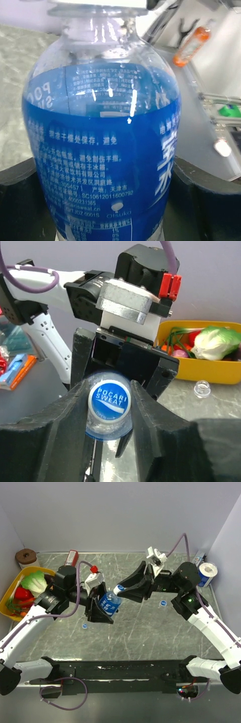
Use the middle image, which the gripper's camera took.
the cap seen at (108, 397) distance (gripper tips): 17 mm
